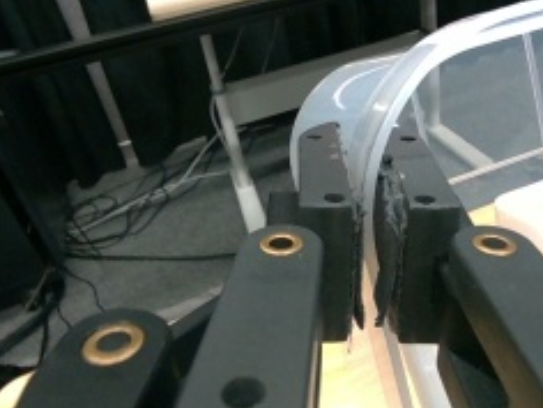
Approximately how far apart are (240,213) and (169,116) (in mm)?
560

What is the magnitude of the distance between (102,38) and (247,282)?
0.952m

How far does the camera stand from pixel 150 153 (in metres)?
2.047

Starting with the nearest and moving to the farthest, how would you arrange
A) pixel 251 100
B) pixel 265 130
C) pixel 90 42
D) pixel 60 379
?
pixel 60 379 → pixel 90 42 → pixel 251 100 → pixel 265 130

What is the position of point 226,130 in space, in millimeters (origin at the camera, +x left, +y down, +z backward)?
(143, -242, -1647)

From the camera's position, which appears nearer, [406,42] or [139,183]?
[406,42]

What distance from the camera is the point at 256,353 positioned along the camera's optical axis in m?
0.058

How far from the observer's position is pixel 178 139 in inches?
81.17

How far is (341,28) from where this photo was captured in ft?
6.448

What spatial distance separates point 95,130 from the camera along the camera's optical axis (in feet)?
6.426

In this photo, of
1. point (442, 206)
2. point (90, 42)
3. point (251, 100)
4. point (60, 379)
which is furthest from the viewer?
point (251, 100)

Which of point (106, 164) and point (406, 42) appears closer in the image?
point (406, 42)

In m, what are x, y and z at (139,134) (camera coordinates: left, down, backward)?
(0.509, -0.271, -1.989)

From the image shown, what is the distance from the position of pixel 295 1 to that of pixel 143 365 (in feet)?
3.323

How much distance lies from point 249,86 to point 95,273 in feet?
2.470

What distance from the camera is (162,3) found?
1126mm

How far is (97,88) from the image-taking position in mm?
1883

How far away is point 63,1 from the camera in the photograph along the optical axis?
1.673m

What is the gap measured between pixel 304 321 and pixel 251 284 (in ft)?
0.033

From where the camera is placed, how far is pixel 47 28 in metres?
1.691

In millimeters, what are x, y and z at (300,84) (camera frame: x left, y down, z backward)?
(-99, -403, -1664)

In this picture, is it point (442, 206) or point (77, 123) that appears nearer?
point (442, 206)

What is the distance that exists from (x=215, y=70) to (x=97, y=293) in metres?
0.743
